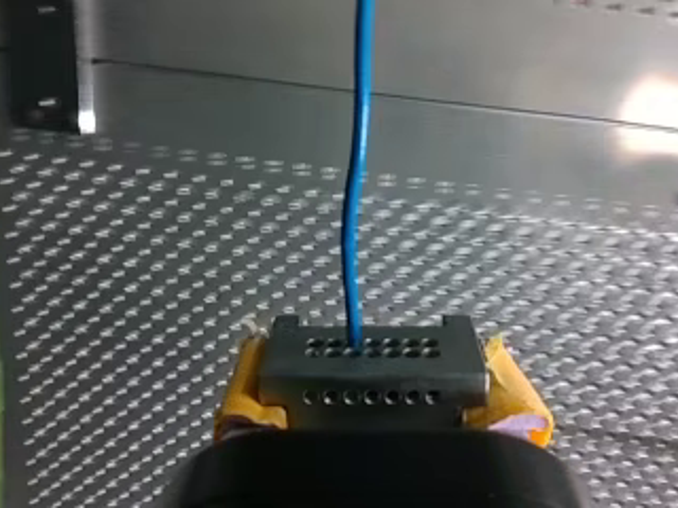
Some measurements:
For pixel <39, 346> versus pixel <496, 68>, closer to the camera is pixel <496, 68>.
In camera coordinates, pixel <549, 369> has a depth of 0.47 m.
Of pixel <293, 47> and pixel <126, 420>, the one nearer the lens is pixel <293, 47>.
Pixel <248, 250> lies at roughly 0.47 m from the camera.
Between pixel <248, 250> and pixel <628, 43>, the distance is 0.29 m.
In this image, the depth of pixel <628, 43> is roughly 0.40 m.
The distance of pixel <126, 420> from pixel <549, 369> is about 0.34 m.
